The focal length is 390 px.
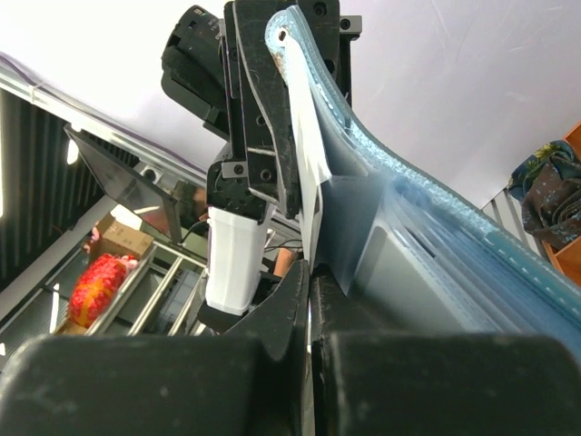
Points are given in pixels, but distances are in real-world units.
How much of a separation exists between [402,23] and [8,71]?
0.679 metres

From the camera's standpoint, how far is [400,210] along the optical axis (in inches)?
4.26

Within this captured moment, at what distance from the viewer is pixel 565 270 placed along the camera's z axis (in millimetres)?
409

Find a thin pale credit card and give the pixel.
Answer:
(309, 173)

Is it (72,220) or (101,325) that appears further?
(72,220)

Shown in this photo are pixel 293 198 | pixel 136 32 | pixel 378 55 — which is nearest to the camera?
pixel 293 198

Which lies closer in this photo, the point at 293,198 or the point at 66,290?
the point at 293,198

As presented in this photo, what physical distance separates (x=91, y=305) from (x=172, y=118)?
11.254ft

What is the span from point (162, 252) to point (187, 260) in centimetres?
27.7

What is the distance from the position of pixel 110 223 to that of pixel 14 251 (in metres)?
0.861

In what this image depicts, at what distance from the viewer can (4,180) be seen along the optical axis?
3122 millimetres

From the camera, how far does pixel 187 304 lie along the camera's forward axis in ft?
13.888

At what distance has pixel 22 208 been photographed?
3518mm

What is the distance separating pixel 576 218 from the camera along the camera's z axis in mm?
395

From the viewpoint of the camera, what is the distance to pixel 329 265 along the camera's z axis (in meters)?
0.137

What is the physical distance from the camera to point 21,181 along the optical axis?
10.891 feet

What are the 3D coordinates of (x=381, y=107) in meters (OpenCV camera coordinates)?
(0.148, -0.178, 0.629)

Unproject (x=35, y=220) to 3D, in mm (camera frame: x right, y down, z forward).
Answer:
(-2378, 22, 3817)
